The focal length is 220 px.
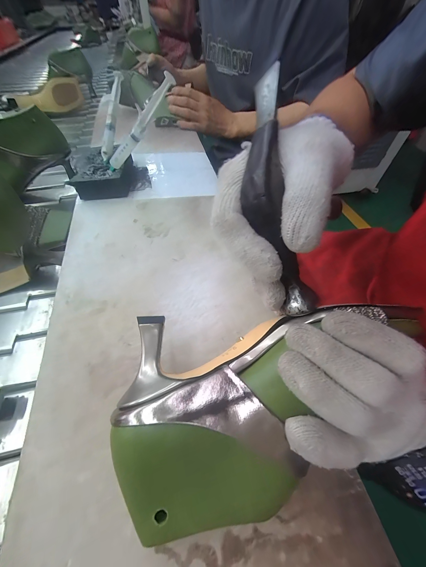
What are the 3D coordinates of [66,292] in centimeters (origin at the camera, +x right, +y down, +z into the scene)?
(-17.2, 1.1, 25.5)

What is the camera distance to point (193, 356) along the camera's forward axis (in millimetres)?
215

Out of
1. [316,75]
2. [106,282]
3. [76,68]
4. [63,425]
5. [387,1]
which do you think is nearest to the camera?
[63,425]

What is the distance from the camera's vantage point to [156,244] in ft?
1.004

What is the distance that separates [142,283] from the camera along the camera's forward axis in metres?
0.265

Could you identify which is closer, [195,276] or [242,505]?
[242,505]

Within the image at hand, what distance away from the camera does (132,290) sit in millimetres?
258

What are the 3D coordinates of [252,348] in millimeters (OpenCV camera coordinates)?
(30, 50, 167)

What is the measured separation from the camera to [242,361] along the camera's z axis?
0.163 metres

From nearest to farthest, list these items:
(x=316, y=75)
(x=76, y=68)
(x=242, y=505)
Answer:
(x=242, y=505) < (x=316, y=75) < (x=76, y=68)

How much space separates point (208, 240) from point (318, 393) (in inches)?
9.07

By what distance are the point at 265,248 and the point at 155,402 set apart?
12.2cm

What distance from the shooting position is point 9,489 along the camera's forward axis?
0.194 m

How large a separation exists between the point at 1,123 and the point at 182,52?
206.7 centimetres

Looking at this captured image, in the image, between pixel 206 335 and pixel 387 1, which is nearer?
pixel 206 335

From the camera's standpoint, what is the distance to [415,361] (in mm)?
126

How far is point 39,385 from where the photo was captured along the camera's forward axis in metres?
0.195

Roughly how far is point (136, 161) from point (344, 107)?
361 millimetres

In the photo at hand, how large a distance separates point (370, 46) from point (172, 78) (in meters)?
1.424

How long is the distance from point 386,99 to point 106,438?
0.456 metres

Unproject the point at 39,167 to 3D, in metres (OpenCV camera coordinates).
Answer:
(-0.345, -0.231, 0.432)

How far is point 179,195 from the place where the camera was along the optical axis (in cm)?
37.6

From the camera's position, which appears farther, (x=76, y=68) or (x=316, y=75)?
(x=76, y=68)
